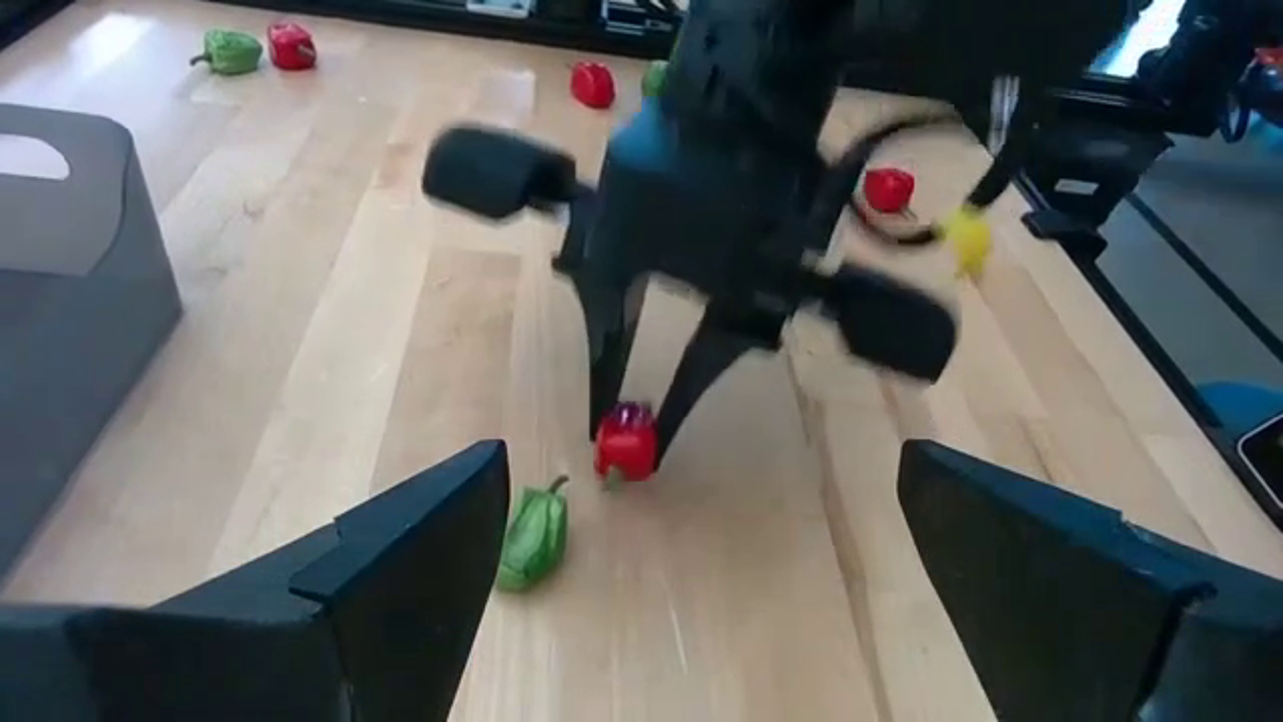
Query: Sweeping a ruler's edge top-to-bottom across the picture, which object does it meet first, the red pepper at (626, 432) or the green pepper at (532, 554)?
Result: the red pepper
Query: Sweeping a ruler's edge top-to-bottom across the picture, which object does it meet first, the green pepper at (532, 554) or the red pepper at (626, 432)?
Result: the red pepper
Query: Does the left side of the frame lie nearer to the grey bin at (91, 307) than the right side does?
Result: yes
